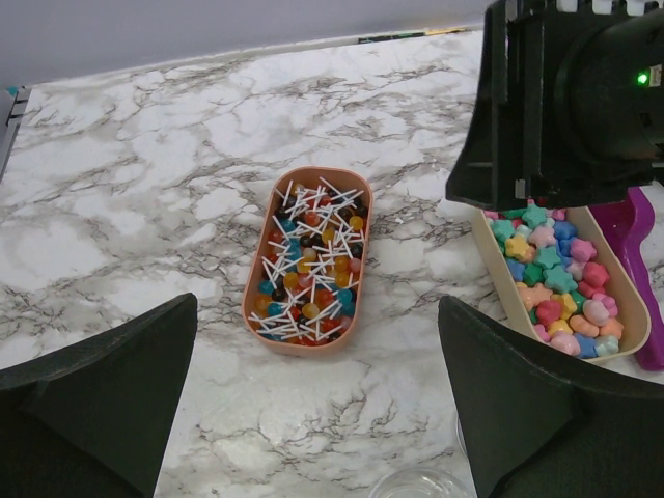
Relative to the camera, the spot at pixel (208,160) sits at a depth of 491 mm.
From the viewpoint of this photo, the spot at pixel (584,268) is 380 mm away.
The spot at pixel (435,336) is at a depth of 379 mm.
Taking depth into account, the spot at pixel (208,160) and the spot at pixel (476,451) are 458 mm apart.
